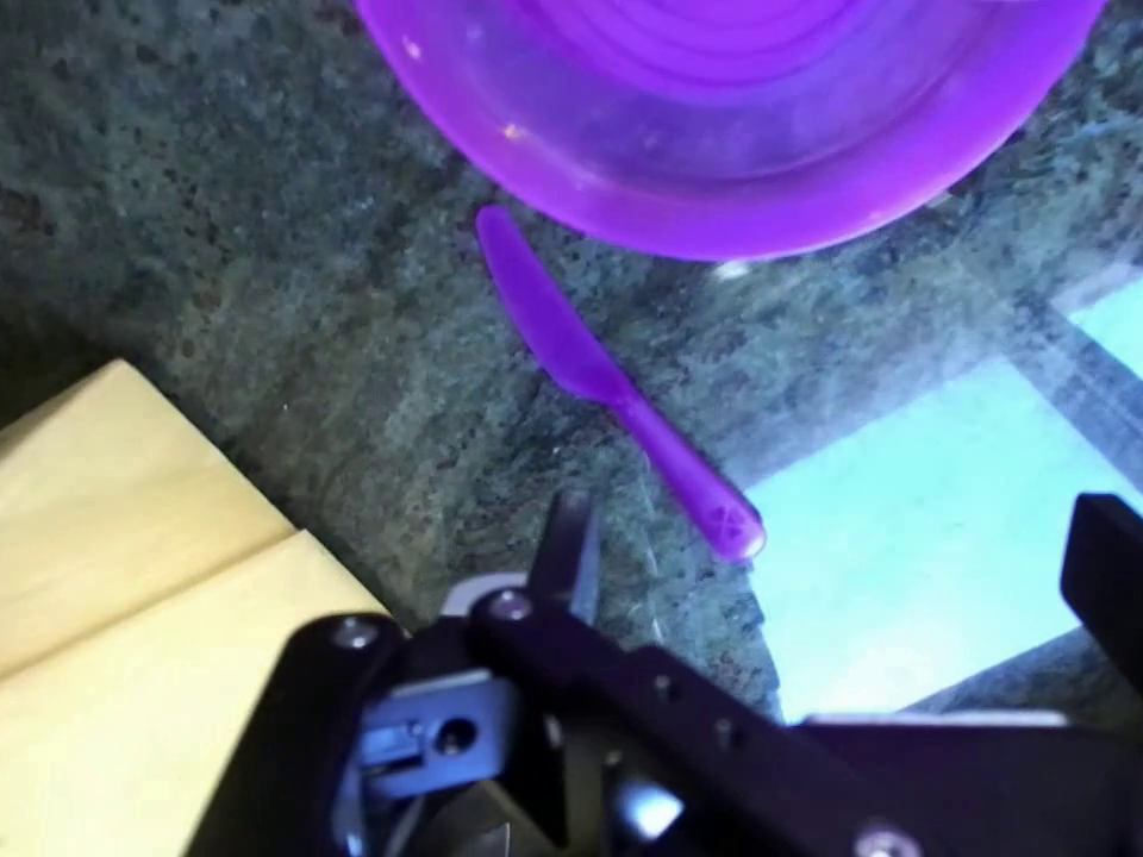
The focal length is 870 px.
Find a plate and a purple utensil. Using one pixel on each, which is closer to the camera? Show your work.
Plate: pixel (729, 208), depth: about 23.6 cm
Purple utensil: pixel (597, 371), depth: about 31.7 cm
Depths: 23.6 < 31.7
Answer: plate
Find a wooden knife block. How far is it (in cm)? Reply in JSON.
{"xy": [133, 643], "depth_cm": 24.2}
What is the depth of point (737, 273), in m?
0.31
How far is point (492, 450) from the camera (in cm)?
33.4
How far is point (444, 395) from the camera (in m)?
0.32
